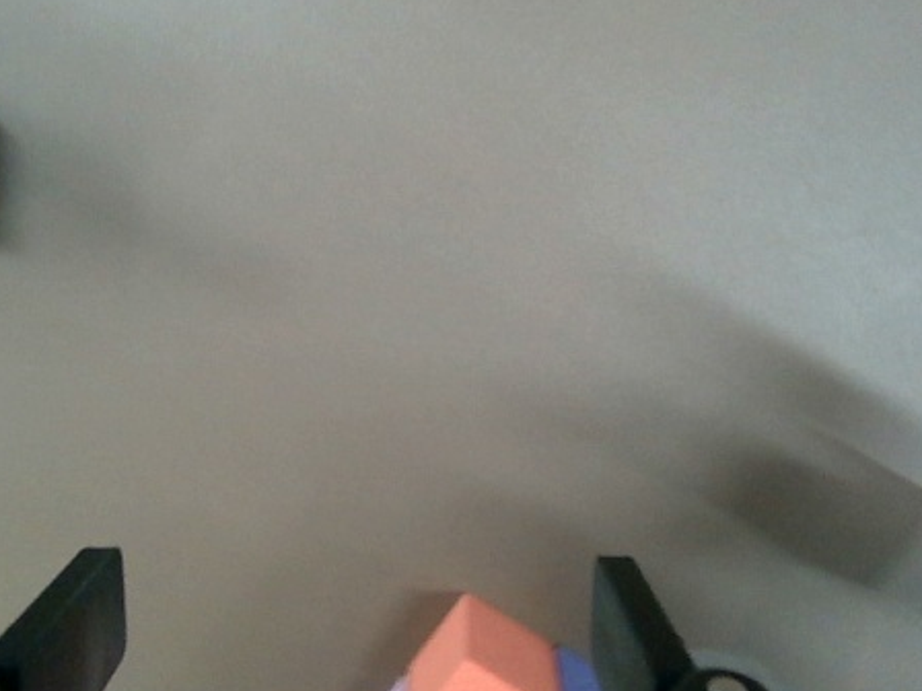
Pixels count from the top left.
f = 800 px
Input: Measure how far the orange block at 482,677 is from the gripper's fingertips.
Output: 26.3 centimeters.
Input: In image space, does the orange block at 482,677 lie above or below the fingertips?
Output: Below.
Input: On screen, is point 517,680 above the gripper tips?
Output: No.
